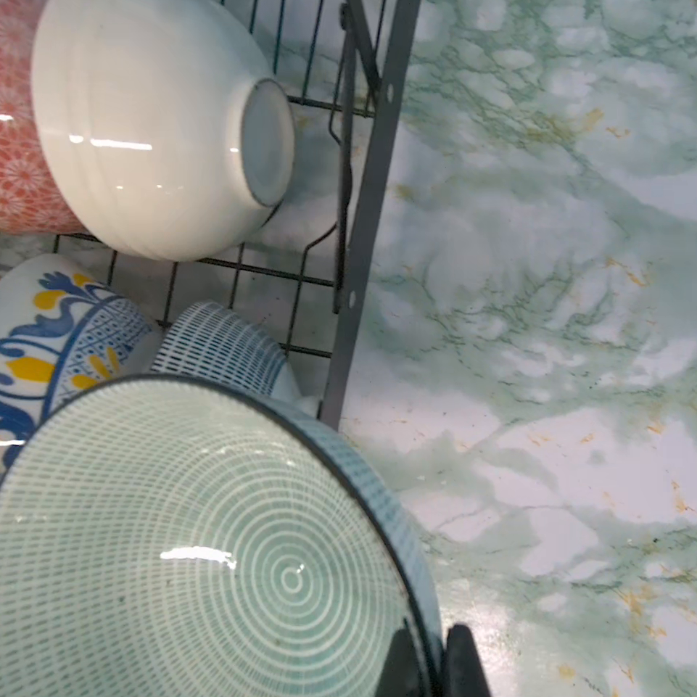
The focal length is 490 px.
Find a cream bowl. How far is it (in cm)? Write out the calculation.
Pixel: (159, 103)
Endpoints: (48, 165), (258, 49)
Apparent span = sqrt((258 - 48)^2 + (165 - 49)^2) = 240 px
Physical span: about 9.4 cm
Depth = focal length * physical span / apparent span = 490 * 9.4 / 240 = 19.2 cm
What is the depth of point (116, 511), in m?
0.13
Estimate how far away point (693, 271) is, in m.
0.28
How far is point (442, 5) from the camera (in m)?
0.29
